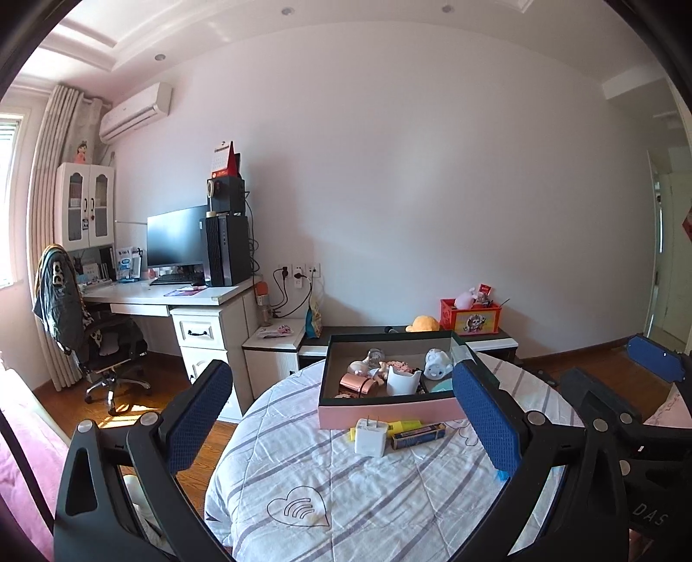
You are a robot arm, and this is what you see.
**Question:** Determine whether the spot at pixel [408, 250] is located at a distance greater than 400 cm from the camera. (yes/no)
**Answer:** No.

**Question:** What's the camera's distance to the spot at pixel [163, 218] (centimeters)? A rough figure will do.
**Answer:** 144 cm.

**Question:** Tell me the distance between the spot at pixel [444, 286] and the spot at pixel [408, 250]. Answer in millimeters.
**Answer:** 319 mm.

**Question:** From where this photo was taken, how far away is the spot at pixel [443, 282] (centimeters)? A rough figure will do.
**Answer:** 154 cm.

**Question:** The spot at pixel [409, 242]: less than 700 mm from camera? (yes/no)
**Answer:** No.

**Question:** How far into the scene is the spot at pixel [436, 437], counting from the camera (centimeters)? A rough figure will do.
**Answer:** 32 cm.

